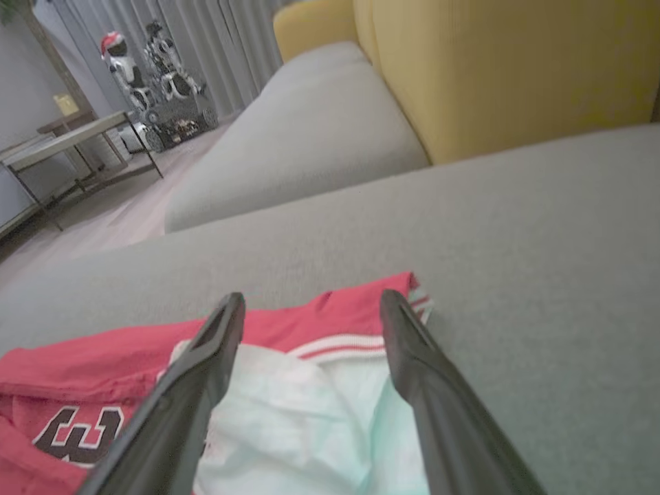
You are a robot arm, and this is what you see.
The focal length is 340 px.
**Work out how far the yellow back cushion at (519,69) is from the camera's viewpoint. (Unit: millimetres)**
It's about 491 mm away.

**what depth is point (298,34) at
(Unit: millimetres)**
I'd say 2674 mm.

**Point (308,318) further away than point (574,207)? Answer yes or no.**
no

**How far are the yellow back cushion at (519,69) and point (308,318) from each other? (Unit: millimetres)**
Best guess: 480 mm.

**Which sits closer to the camera, point (287,468) or point (422,391), in this frame?**
Point (422,391) is the nearer one.

**Can you tell me whether point (141,270) or point (549,368) is closer to the camera?**
Point (549,368) is in front.

